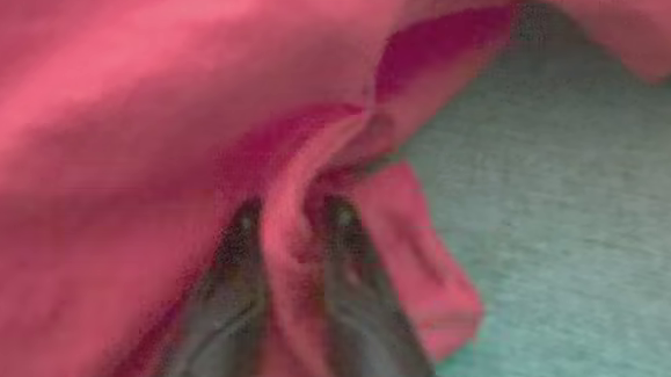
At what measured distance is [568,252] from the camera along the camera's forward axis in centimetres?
11.9

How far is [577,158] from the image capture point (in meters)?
0.13

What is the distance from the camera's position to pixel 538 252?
0.392 ft

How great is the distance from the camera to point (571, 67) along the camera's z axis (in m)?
0.15

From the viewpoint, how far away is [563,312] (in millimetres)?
112

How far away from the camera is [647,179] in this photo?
5.12 inches

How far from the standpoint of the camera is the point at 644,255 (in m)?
0.12

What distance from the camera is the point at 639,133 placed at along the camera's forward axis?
13.8 centimetres

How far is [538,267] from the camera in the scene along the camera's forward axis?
0.12 m
